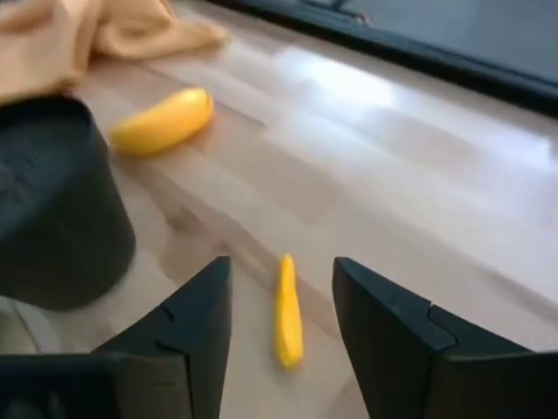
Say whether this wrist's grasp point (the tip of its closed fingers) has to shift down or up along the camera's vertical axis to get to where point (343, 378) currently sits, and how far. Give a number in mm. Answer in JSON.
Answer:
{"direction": "down", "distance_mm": 71}

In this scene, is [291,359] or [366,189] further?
[366,189]

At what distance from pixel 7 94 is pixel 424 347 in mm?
453

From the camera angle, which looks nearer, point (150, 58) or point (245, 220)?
point (245, 220)

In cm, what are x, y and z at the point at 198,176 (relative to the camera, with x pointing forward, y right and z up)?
(30.1, -6.5, 2.6)

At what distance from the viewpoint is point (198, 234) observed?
26.7 centimetres

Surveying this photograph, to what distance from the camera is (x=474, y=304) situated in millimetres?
218

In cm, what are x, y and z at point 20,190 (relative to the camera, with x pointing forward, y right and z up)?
(19.4, -13.9, 1.0)

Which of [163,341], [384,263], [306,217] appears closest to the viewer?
[163,341]

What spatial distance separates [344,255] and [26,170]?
0.20 meters

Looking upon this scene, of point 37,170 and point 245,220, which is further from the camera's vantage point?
point 245,220

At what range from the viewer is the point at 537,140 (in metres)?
0.29

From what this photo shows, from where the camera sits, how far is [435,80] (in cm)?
33.9

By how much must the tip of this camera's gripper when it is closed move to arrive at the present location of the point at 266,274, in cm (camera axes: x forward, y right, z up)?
(13.4, -1.2, -2.3)

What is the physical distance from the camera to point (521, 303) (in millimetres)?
217

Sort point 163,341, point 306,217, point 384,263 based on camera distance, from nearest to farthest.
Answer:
point 163,341 < point 384,263 < point 306,217

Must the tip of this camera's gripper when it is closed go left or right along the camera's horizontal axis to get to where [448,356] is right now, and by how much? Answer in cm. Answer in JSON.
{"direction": "right", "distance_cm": 2.3}

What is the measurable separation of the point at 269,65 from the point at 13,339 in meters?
0.32

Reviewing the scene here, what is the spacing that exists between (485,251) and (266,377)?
0.15 meters

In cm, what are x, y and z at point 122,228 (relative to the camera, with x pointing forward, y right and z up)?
(24.0, -10.2, -1.2)

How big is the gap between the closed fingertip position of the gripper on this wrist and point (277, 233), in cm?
15.2

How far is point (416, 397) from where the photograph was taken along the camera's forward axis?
0.07 metres

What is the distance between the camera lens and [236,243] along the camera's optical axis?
259 mm

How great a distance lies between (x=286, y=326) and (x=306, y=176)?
120 millimetres

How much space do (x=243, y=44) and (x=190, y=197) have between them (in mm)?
218

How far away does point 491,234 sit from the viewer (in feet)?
0.80

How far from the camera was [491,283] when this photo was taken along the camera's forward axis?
0.738 feet
